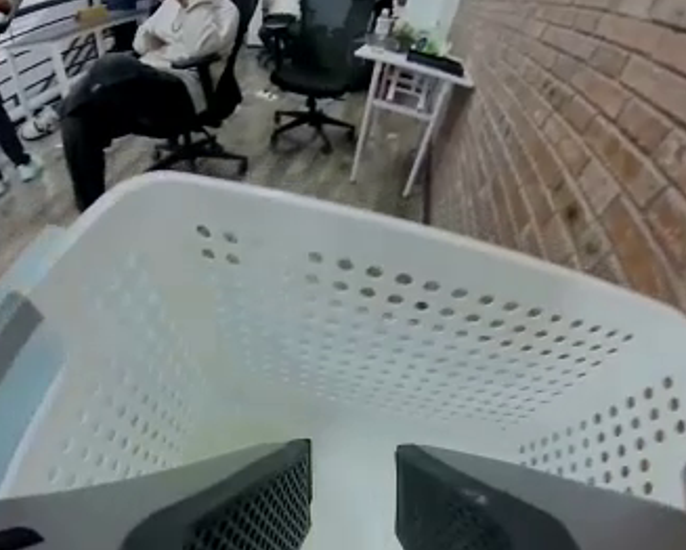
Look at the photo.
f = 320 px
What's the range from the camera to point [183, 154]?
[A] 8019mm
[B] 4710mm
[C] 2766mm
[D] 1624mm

D

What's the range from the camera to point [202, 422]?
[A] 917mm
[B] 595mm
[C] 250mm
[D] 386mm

C

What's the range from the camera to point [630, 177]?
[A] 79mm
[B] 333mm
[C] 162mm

B

